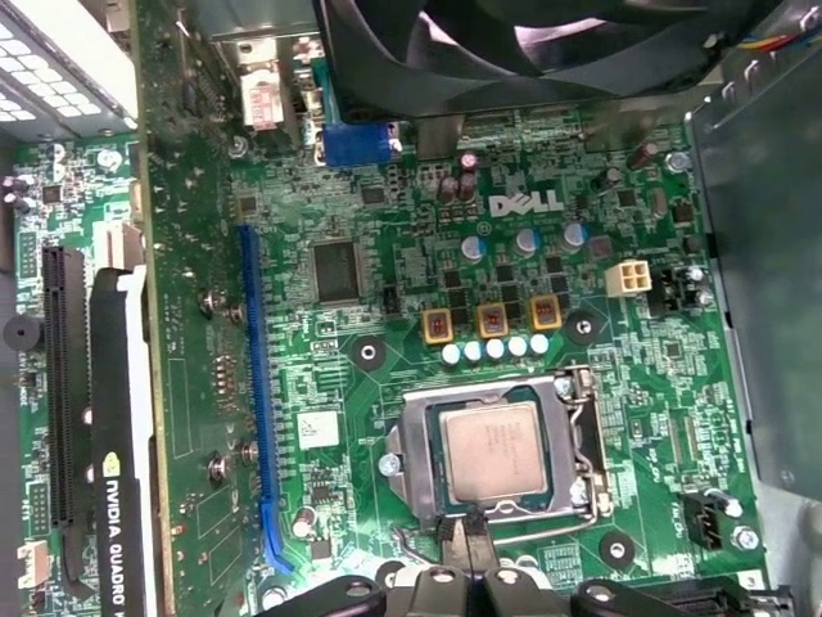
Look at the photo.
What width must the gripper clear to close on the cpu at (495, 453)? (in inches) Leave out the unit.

1.2

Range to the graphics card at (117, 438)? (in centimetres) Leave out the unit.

10.1

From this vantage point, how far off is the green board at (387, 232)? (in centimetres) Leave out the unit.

17.9

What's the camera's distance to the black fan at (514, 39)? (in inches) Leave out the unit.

4.6

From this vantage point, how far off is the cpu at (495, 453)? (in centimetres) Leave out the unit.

16.6

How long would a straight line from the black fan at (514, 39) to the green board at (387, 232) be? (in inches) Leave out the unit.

3.1

